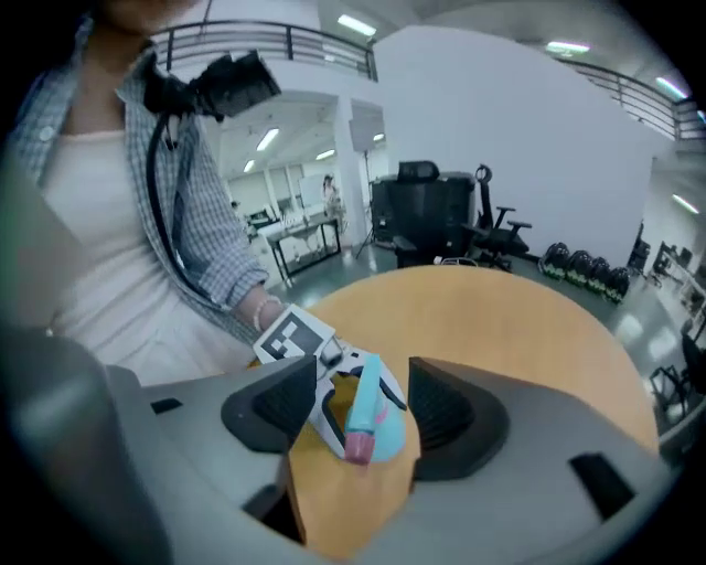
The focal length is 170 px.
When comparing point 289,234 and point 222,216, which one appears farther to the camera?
point 289,234

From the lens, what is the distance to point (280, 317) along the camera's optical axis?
16.6 cm

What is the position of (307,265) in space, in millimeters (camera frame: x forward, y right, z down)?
(2336, -714, -173)

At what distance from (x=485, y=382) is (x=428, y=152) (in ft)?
8.62

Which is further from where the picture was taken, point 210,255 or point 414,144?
point 414,144

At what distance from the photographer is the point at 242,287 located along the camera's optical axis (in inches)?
8.43

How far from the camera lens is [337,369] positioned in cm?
18.5

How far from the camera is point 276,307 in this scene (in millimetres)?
232

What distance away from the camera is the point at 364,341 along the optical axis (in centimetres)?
35.9

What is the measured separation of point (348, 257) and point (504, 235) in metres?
1.96

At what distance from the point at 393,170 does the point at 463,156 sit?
3.470ft

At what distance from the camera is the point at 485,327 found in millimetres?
328

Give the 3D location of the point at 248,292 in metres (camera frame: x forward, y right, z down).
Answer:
(0.220, -0.159, 0.023)

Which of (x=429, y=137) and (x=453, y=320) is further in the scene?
(x=429, y=137)

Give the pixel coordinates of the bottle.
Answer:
(370, 419)

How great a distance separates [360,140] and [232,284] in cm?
249.0

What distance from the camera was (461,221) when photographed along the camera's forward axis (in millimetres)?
1479

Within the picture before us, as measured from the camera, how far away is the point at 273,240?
2.02 m
